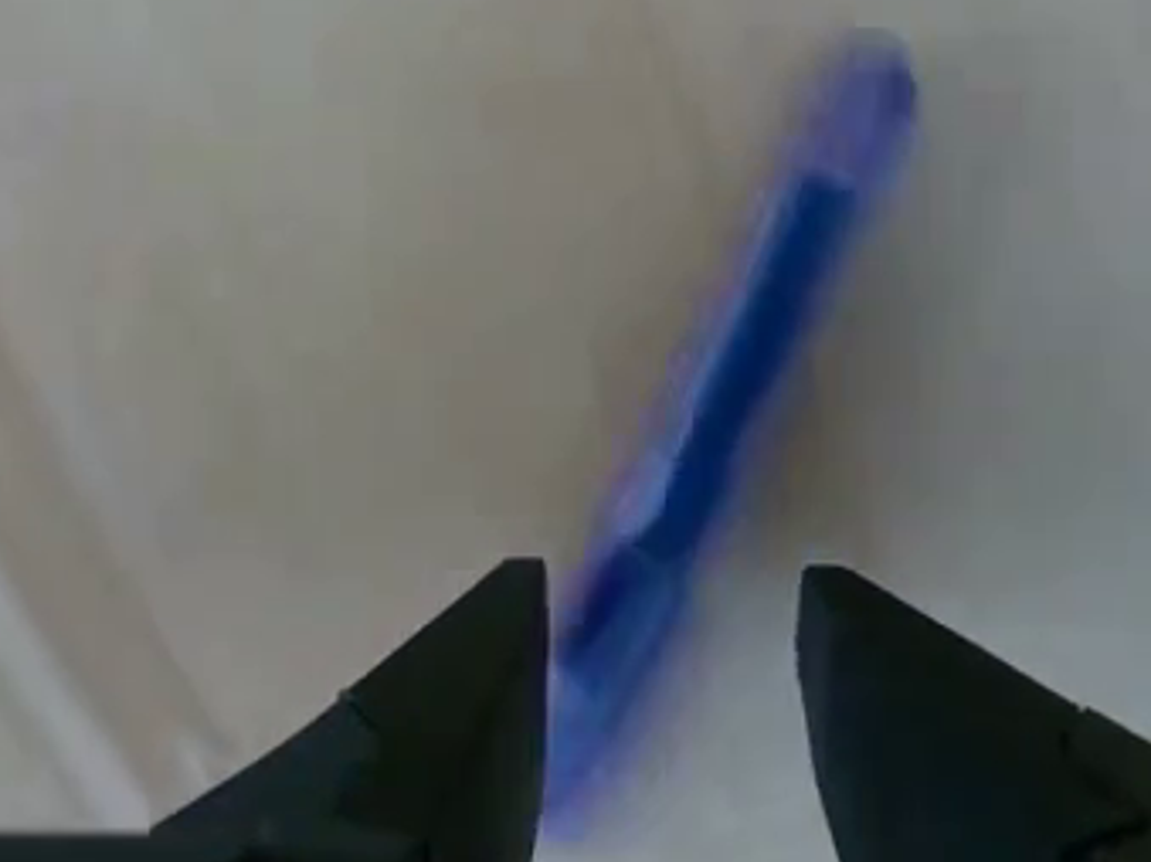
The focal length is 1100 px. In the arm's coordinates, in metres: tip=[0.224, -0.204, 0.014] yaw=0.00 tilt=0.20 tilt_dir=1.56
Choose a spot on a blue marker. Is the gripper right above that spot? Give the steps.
Blue marker: at (707, 422)
Spot straight below the gripper: (683, 591)
Offset right in the picture ≈ 0.002 m
Offset up in the picture ≈ 0.019 m
Picture right, in the arm's axes = (cos(yaw), sin(yaw)) = (cos(0.00), sin(0.00)) = (1.000, 0.000)
Picture up, in the arm's axes = (-sin(yaw), cos(yaw)) = (0.000, 1.000)
Move = offset right · picture right + offset up · picture up = 0.002 · (1.000, 0.000) + 0.019 · (0.000, 1.000) = (0.002, 0.019) m
New position = tip + move = (0.224, -0.204) + (0.002, 0.019) = (0.226, -0.185) m
Length of the move = √(0.002² + 0.019²) = 0.019 m
Lined up (within 0.02 m)? 0.019 < 0.02, so yes
